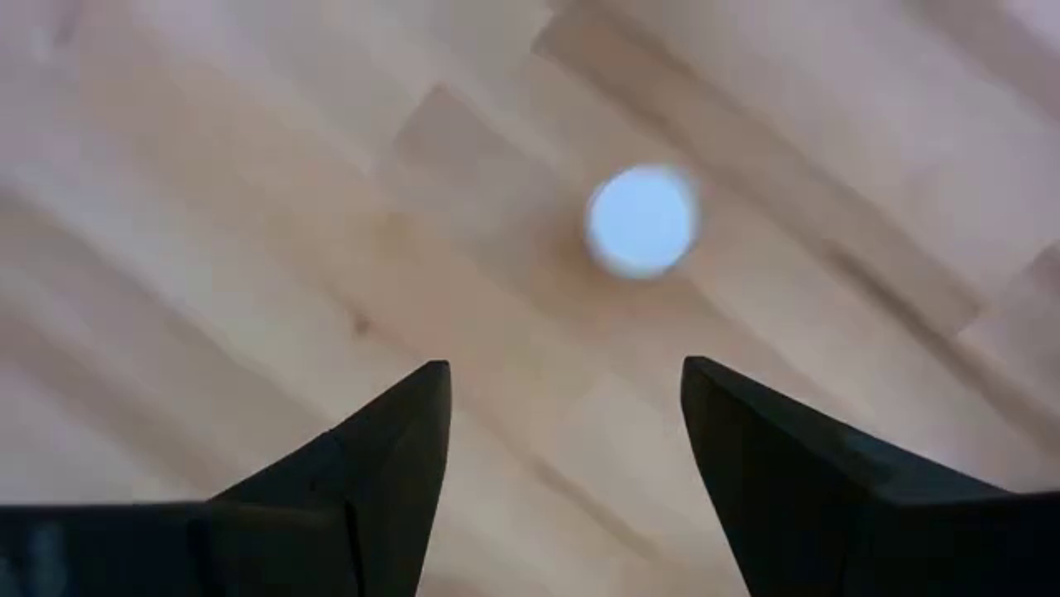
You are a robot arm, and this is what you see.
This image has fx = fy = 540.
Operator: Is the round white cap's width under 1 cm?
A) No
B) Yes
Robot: A
